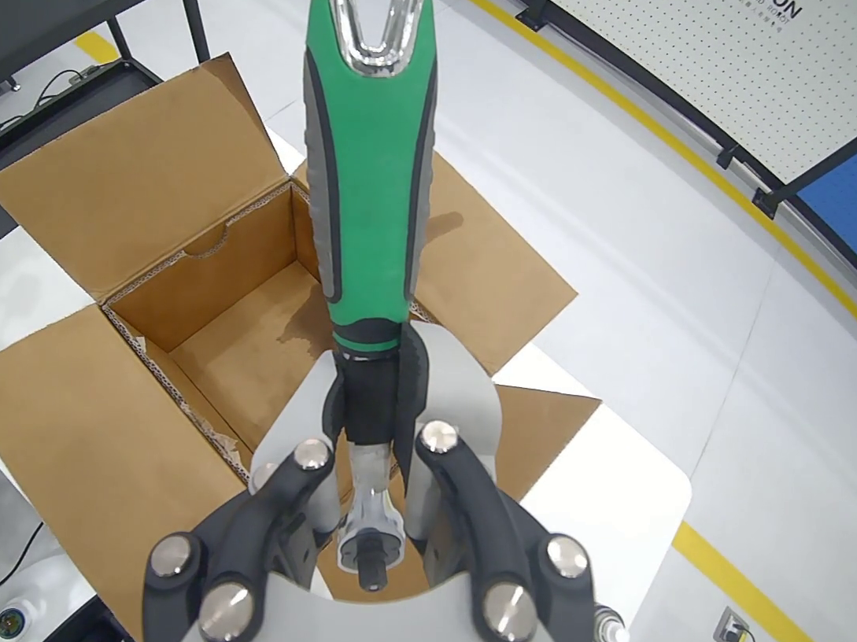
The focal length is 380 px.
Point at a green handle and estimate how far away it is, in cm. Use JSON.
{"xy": [368, 101], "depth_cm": 7.6}
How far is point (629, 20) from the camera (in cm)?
161.4
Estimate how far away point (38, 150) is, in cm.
27.7
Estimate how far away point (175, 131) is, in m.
0.332
